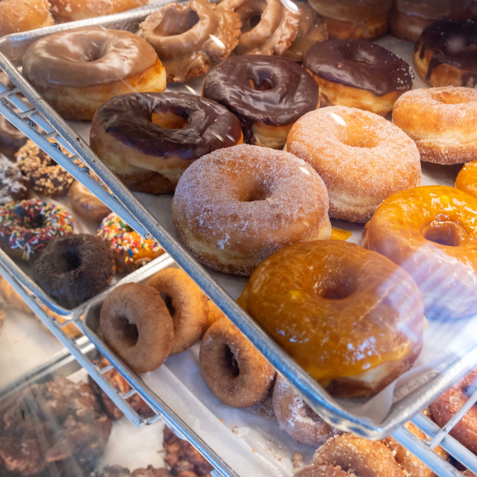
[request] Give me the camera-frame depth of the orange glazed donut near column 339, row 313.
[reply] Looks like 13.2 in.
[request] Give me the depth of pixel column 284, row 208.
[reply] Looks like 15.6 in.
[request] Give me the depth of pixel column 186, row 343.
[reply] Looks like 21.7 in.
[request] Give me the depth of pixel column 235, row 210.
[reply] Looks like 15.6 in.
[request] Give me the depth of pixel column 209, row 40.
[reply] Looks like 22.2 in.
